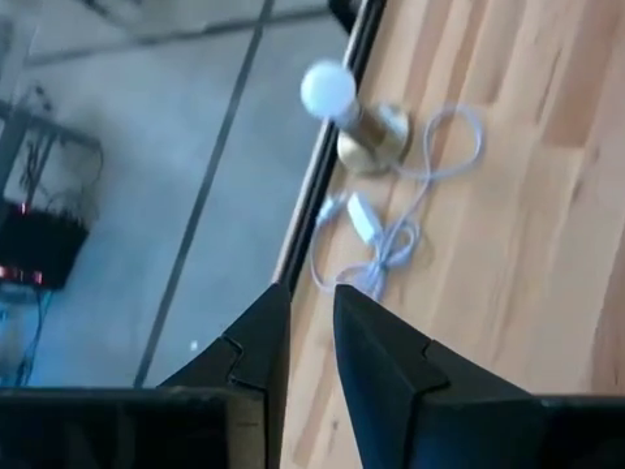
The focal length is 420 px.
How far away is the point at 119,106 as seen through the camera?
9.379 feet

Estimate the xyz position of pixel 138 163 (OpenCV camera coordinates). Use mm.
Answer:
(-1077, -439, 2520)

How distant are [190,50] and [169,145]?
639mm

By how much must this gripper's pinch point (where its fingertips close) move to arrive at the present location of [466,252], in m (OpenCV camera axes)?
(0.163, -0.001, 0.355)

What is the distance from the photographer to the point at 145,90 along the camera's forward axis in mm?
2726

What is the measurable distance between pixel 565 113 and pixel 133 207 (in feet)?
7.770

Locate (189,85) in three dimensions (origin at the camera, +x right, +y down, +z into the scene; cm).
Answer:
(-73.1, -88.2, 244.1)

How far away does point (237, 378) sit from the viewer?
61mm

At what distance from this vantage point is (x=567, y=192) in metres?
0.430

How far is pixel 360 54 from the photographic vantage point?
0.603m

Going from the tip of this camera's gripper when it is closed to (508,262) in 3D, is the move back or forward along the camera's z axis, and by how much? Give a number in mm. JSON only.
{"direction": "forward", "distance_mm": 331}

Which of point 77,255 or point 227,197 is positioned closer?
point 227,197

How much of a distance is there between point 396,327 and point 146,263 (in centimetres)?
231.1

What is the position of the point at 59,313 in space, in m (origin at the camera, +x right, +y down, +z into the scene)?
(-1.639, 0.510, 2.571)

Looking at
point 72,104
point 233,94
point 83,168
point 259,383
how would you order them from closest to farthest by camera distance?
1. point 259,383
2. point 233,94
3. point 83,168
4. point 72,104

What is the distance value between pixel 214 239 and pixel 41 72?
3239 mm

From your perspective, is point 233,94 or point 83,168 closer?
point 233,94

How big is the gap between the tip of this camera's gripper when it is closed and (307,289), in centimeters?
45.5

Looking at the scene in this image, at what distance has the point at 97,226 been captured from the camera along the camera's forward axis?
258.4 centimetres

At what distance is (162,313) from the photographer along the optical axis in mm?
2027

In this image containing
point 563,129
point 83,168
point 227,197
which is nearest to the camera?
point 563,129

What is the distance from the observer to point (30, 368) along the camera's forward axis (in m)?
2.571

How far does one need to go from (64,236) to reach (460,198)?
8.595 feet

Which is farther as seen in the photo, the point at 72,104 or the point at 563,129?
the point at 72,104

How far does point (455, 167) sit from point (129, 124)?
2692mm

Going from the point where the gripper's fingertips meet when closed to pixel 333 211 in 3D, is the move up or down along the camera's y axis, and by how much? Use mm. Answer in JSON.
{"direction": "up", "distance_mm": 50}

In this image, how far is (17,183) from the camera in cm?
262.0
